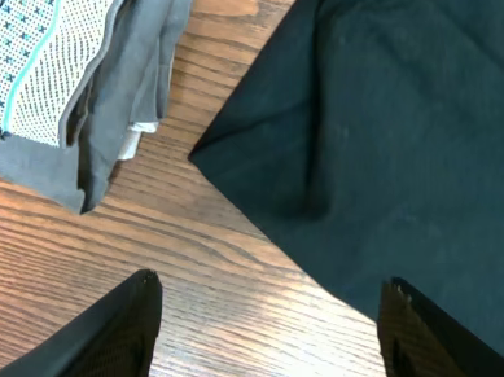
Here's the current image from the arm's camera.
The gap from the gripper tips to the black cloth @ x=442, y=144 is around 16 centimeters.
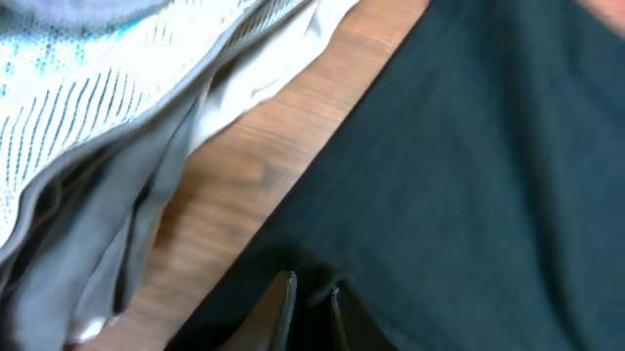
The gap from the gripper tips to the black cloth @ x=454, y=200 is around 11 centimeters.
